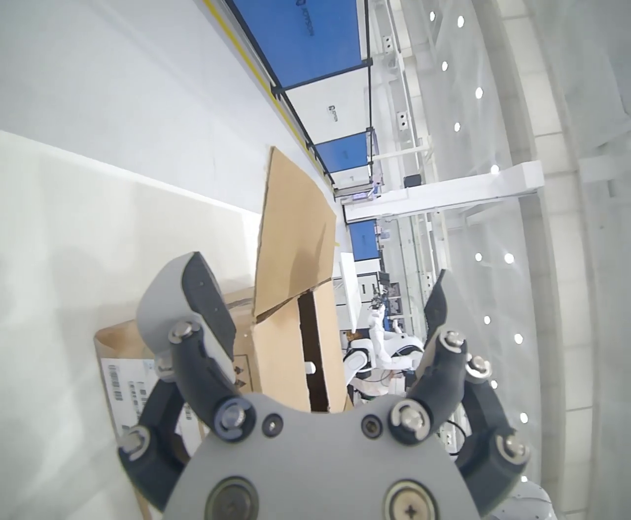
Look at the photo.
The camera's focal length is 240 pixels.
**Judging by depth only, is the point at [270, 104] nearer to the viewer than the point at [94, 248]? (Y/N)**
N.

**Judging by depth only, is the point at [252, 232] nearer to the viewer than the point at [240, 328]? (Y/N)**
N.

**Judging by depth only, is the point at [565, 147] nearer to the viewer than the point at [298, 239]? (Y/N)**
N.

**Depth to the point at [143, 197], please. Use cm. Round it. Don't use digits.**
Twenty-six centimetres.

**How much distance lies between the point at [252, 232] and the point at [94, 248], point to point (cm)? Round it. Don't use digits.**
Thirty-one centimetres.

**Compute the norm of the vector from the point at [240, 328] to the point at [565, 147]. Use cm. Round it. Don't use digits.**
Five hundred ninety-one centimetres.

